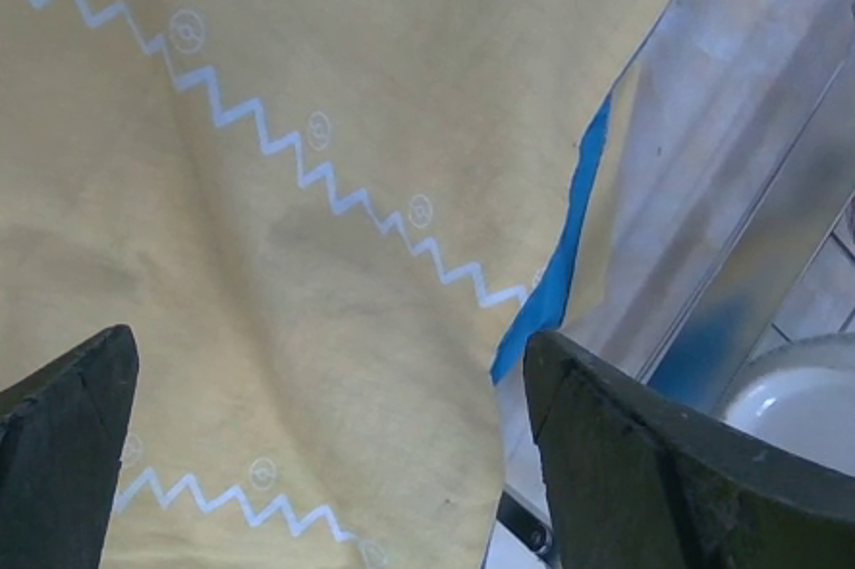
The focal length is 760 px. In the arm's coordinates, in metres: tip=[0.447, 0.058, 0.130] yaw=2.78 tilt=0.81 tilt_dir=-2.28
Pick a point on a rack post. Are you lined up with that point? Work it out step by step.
Rack post: at (809, 224)
Where the gripper would land if it went straight down: (245, 291)
Offset right in the image ≈ 0.178 m
Offset up in the image ≈ 0.017 m
Image right, in the arm's axes = (cos(yaw), sin(yaw)) = (cos(2.78), sin(2.78)) = (-0.935, 0.354)
Image up, in the arm's axes = (-sin(yaw), cos(yaw)) = (-0.354, -0.935)
Move = offset right × image right + offset up × image up = 0.178 × (-0.935, 0.354) + 0.017 × (-0.354, -0.935) = (-0.172, 0.047) m
New position = tip + move = (0.447, 0.058) + (-0.172, 0.047) = (0.275, 0.105) m
Length of the move = √((-0.172)² + 0.047²) = 0.178 m
Lined up (within 0.02 m)? 0.178 ≥ 0.02, so no
